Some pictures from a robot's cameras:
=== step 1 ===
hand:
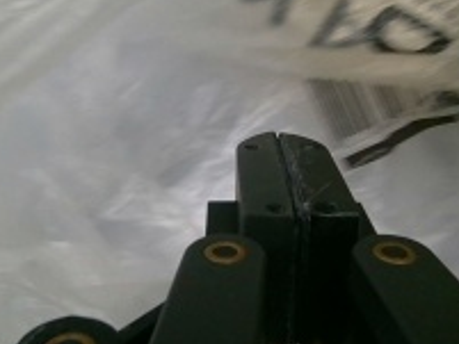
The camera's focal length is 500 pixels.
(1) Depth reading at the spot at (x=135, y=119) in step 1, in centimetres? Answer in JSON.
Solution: {"result_cm": 13.0}
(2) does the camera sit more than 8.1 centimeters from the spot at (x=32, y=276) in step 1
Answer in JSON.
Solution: {"result": true}
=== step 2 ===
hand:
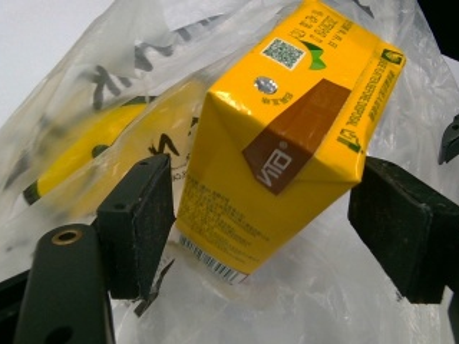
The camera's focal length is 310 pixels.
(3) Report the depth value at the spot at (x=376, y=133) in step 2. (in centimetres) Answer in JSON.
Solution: {"result_cm": 22.5}
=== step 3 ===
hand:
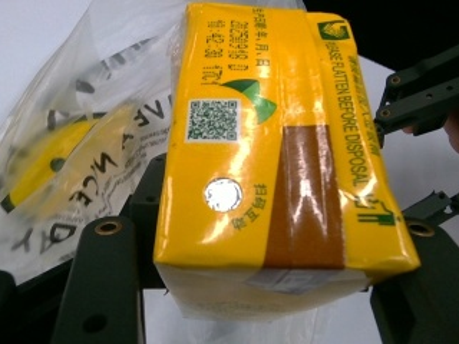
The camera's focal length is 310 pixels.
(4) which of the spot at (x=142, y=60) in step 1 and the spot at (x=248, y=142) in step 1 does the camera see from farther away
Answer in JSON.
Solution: {"result": "spot at (x=142, y=60) in step 1"}
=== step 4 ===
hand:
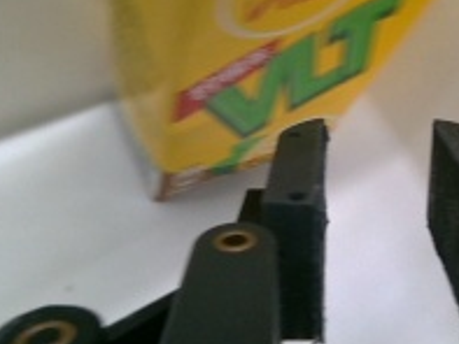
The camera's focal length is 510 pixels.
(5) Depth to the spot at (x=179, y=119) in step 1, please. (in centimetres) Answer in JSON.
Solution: {"result_cm": 12.2}
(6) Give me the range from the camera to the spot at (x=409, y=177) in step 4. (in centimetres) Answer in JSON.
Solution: {"result_cm": 18.6}
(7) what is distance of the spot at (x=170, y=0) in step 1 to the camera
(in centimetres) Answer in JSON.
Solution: {"result_cm": 14.1}
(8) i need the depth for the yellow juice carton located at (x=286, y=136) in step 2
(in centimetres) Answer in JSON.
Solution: {"result_cm": 7.0}
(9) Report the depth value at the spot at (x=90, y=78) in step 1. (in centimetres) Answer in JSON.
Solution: {"result_cm": 13.5}
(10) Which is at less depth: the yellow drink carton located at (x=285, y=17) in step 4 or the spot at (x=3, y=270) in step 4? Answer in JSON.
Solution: {"result": "yellow drink carton located at (x=285, y=17) in step 4"}
